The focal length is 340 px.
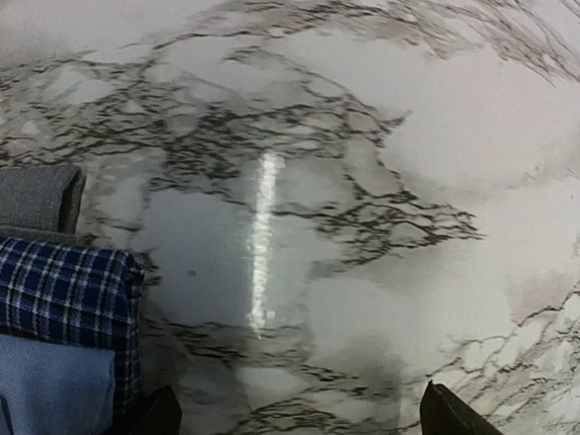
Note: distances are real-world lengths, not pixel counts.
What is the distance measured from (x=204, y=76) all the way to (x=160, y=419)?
111mm

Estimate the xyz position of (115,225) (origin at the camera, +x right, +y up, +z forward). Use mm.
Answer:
(-56, -2, 99)

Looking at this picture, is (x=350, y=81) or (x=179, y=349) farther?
(x=350, y=81)

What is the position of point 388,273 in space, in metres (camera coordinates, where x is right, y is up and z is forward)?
(0.034, -0.019, 0.114)

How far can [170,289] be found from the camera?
100 millimetres

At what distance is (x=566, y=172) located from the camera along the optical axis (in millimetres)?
142

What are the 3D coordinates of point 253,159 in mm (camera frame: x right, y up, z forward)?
(-12, 19, 111)

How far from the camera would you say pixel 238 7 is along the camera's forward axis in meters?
0.118

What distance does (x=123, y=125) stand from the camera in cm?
10.4

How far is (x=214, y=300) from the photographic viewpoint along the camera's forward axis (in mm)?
102

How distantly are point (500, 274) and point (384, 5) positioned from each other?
0.130 metres

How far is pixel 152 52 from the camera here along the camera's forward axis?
10.9 cm

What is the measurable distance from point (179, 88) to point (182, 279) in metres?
0.065

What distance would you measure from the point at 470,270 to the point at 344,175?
63 mm

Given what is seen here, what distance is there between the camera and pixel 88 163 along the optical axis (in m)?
0.100

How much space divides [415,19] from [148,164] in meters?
0.132

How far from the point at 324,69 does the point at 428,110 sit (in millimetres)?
46

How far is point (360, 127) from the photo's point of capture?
120 mm

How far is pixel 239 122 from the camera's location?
0.366 feet

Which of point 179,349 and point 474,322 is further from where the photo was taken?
point 474,322

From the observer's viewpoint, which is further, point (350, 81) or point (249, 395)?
point (350, 81)
